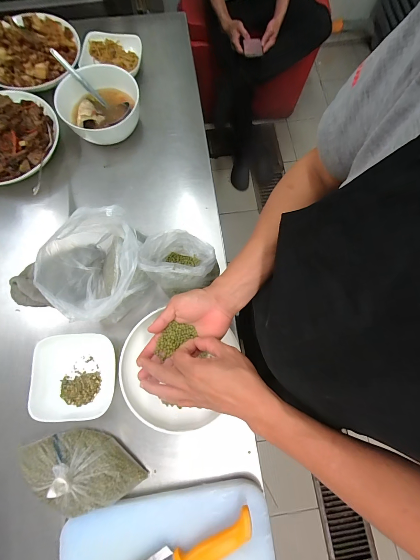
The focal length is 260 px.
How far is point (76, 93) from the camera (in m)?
0.58
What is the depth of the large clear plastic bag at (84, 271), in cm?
50.8
